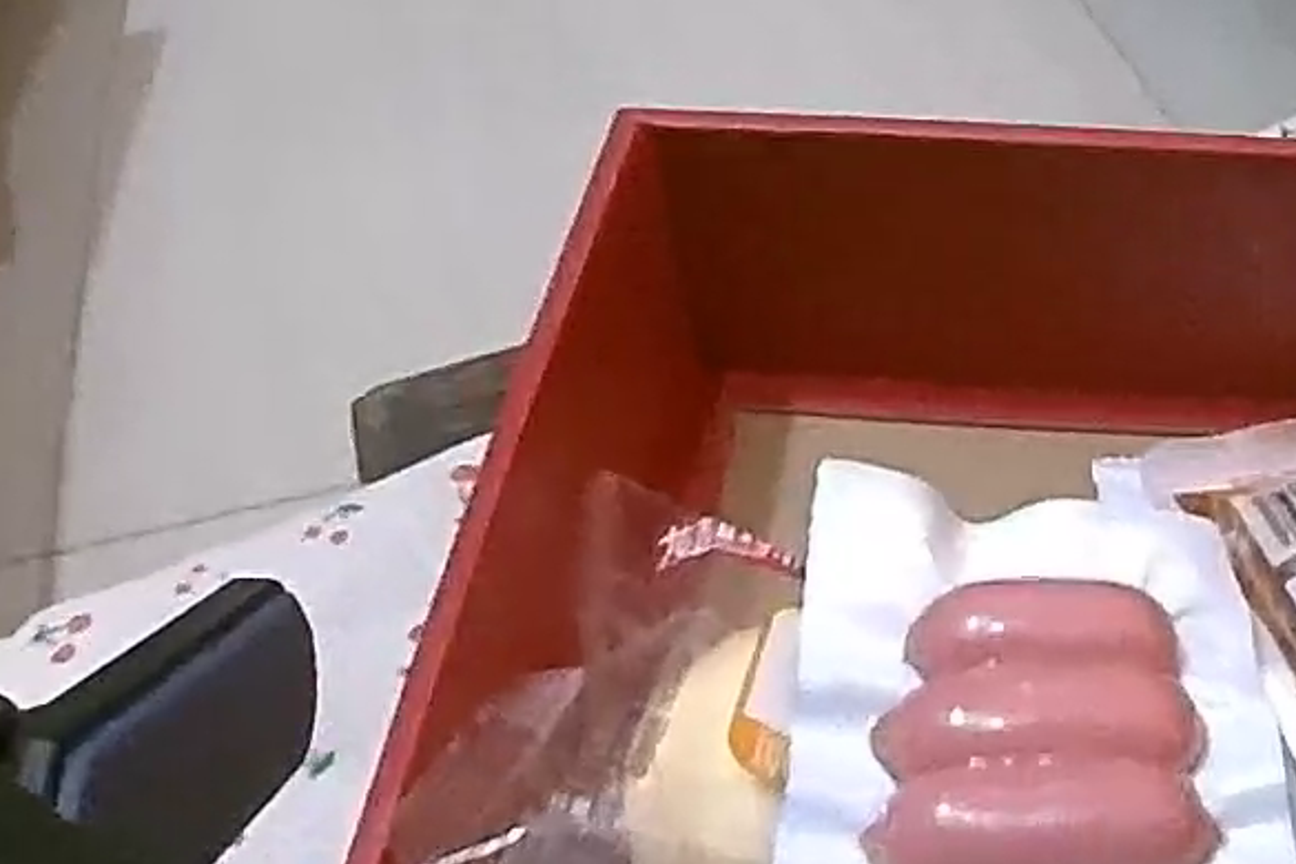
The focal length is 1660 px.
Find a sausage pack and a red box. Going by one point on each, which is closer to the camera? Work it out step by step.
Sausage pack: at (1040, 792), depth ~ 20.5 cm
Red box: at (745, 271), depth ~ 32.6 cm
Compare the depths: 20.5 < 32.6
Closer to the camera: sausage pack
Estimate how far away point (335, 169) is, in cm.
88.1
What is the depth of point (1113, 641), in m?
0.225
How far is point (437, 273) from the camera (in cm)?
81.1
